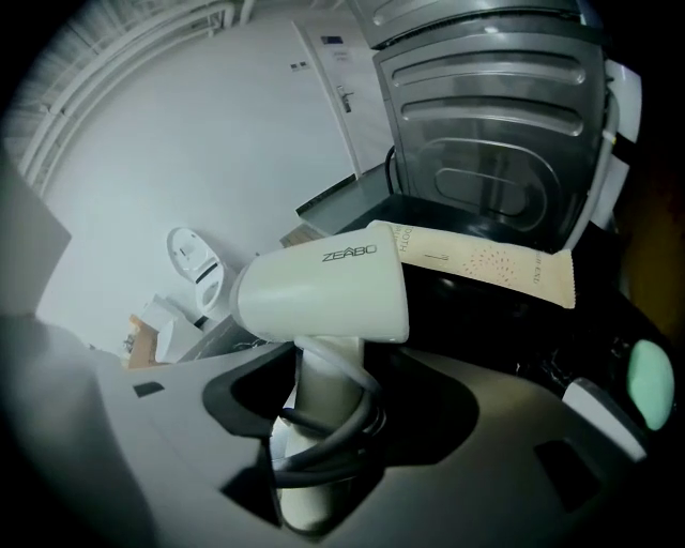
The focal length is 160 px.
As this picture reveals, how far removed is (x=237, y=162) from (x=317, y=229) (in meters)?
1.04

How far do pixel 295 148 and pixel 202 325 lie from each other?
2371mm

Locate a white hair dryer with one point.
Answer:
[321,293]

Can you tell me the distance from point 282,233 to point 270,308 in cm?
191.2

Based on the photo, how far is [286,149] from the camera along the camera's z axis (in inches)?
54.75

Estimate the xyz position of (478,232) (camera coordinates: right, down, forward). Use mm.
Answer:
(151, -39, 141)

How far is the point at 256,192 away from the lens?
1.46 metres

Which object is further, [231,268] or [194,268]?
[231,268]

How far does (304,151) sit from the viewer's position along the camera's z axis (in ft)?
4.89

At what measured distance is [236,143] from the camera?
3.708ft

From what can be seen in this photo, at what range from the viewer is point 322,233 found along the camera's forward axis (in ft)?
4.88

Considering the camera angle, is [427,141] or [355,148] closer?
[427,141]

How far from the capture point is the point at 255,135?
1176mm

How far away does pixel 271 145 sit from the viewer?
4.259ft

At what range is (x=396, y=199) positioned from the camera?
0.23m

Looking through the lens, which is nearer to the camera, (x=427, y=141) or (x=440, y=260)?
(x=440, y=260)

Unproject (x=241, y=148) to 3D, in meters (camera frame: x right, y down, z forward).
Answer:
(-0.929, -1.143, 1.176)

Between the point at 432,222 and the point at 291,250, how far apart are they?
0.556 ft

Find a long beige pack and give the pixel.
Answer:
(487, 261)
